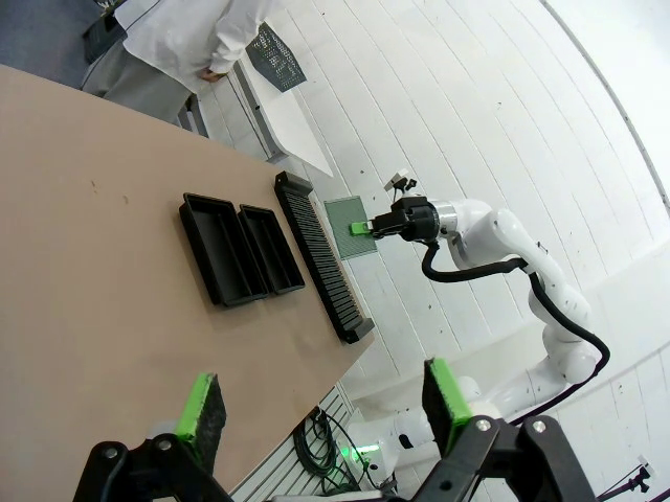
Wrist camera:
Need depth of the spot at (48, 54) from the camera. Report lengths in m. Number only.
1.45
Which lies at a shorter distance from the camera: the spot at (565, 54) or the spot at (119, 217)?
spot at (119, 217)
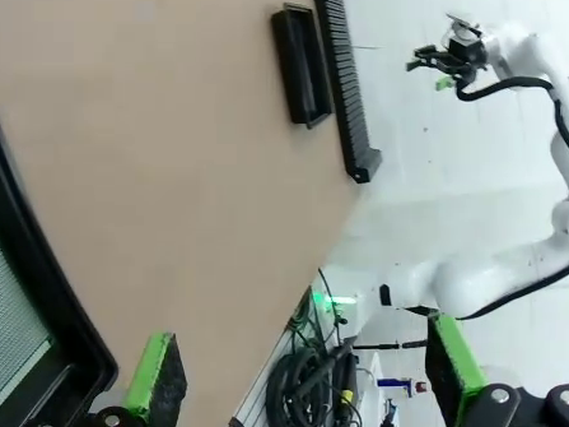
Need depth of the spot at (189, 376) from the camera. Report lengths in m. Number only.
0.38
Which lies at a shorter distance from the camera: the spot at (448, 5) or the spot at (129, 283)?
spot at (129, 283)
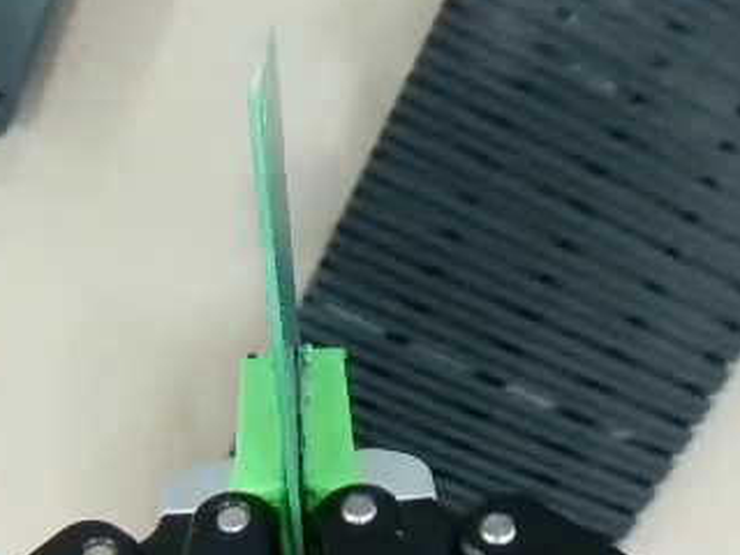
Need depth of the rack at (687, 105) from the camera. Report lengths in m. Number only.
0.31
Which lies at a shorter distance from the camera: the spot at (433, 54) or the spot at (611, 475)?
spot at (433, 54)
